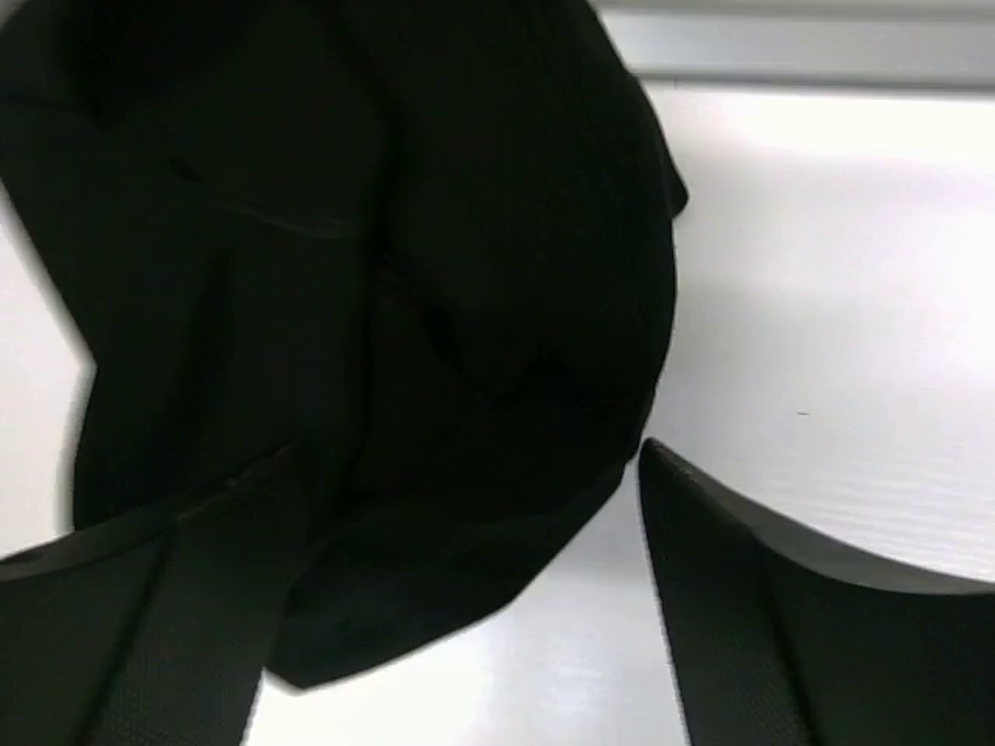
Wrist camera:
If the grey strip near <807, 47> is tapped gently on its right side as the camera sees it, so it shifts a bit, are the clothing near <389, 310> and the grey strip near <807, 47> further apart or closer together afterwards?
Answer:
Closer together.
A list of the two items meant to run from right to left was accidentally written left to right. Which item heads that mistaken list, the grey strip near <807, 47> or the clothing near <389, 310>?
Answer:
The clothing.
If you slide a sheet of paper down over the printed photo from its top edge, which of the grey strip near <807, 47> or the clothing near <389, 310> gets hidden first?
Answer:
The grey strip.
